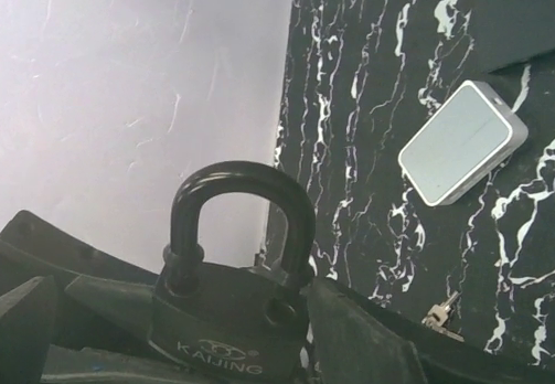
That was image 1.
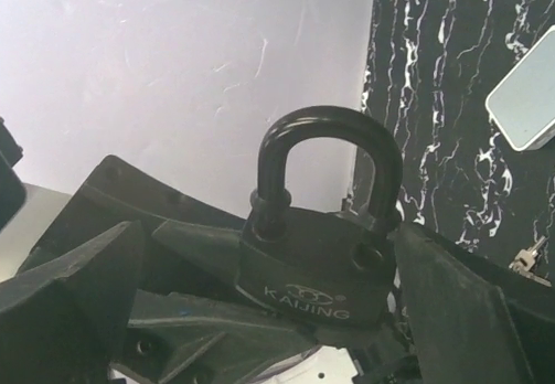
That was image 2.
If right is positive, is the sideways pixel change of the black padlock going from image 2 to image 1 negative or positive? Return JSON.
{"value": "negative"}
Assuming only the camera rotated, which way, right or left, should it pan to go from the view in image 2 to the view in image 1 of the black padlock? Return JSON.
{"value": "right"}
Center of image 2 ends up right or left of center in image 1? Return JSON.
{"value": "left"}
